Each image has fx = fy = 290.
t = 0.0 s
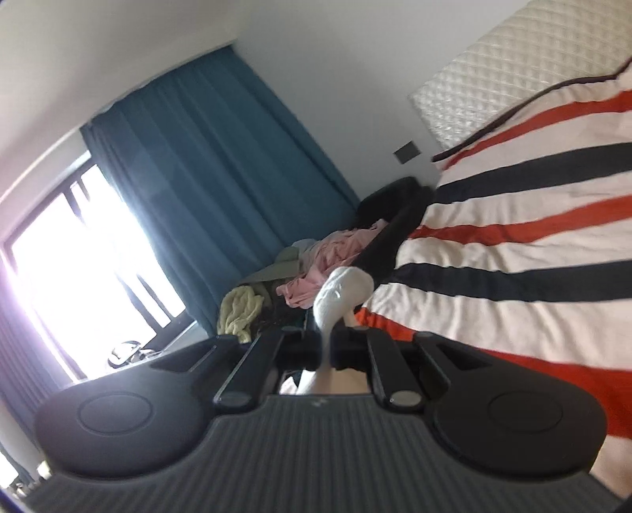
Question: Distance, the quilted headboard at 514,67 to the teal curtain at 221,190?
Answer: About 1.76 meters, straight-line.

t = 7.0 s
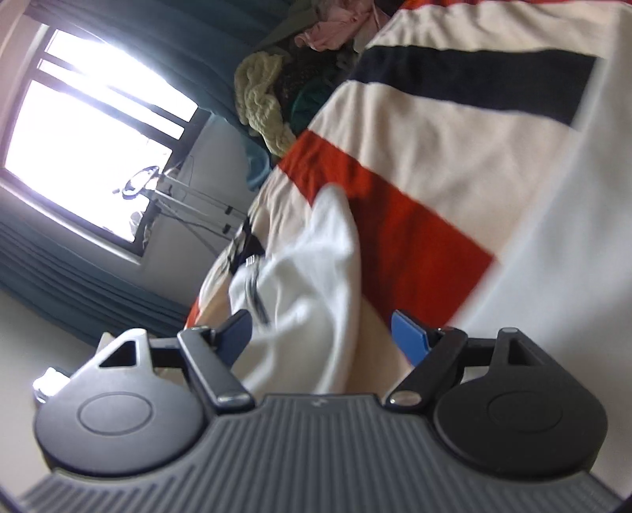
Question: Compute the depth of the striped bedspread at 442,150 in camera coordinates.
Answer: It's roughly 0.25 meters from the lens.

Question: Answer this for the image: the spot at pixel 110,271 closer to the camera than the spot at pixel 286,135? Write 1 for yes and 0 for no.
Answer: 0

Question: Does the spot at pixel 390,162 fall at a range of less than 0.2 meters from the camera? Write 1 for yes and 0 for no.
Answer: 0

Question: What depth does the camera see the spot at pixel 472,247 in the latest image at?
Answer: Looks like 0.18 meters.

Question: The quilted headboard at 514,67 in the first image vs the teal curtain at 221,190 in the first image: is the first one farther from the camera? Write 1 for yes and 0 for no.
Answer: 0

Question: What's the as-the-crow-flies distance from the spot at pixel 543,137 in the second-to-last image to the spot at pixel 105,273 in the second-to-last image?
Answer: Straight line: 2.44 meters.

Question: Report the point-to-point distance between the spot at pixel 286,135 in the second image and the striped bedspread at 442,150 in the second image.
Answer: Roughly 1.01 meters.

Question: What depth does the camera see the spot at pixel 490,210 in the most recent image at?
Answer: I'd estimate 0.18 meters.

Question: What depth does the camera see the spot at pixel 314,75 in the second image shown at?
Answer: Around 1.03 meters.

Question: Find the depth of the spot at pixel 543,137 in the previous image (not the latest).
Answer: Depth: 0.60 meters.

